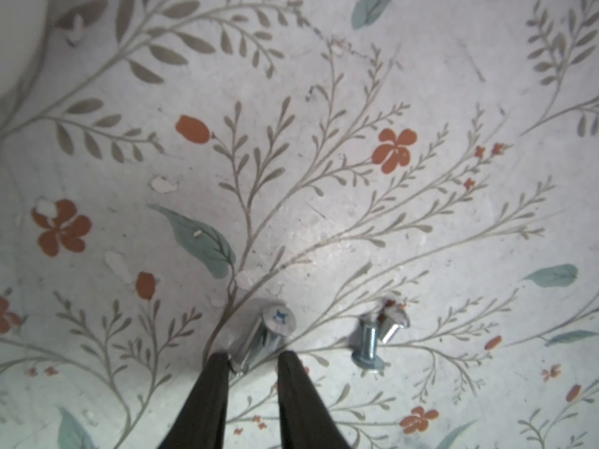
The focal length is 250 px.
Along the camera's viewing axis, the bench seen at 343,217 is 0.088 metres out.
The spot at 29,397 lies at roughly 0.076 metres from the camera.
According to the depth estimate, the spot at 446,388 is 0.129 metres from the camera.
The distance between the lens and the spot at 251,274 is 0.085 metres.
